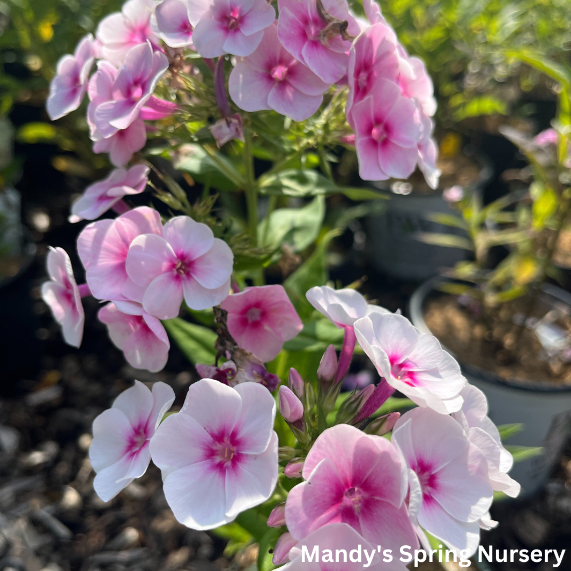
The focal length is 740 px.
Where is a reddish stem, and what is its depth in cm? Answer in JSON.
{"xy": [345, 353], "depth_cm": 17.0}
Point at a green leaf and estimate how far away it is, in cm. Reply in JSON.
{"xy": [207, 167], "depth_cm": 21.2}
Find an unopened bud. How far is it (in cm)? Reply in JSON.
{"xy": [327, 365], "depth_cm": 16.5}
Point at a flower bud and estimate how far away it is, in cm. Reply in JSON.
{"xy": [289, 405], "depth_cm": 15.4}
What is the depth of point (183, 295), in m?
0.165
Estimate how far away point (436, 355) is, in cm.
15.5
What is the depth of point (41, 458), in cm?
31.3
